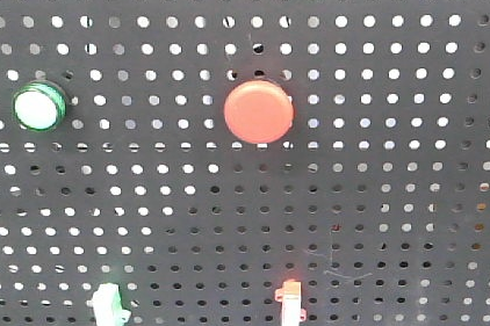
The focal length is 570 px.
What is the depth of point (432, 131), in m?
0.349
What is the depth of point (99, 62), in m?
0.329
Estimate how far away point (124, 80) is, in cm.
33.4
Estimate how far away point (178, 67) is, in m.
0.329
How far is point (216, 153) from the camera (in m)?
0.358
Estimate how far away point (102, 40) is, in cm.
32.3
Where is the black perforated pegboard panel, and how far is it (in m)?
(215, 142), 0.353 m
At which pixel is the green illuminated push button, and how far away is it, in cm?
(37, 107), 32.9 cm
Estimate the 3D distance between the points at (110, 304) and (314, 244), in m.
0.145
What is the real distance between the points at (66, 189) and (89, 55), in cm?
9.5
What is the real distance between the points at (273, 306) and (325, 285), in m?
0.042
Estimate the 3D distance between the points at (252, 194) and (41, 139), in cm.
13.5
